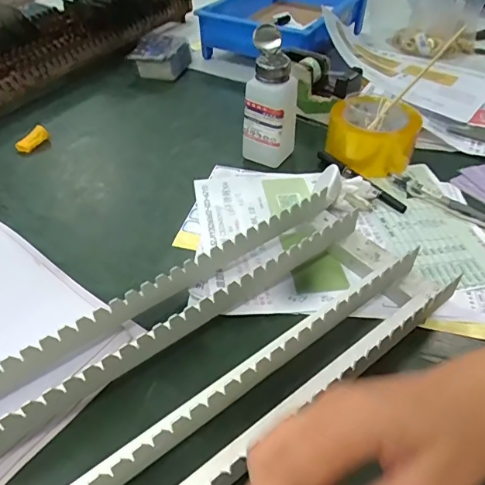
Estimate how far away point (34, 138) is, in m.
0.589
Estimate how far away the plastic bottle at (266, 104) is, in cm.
54.2
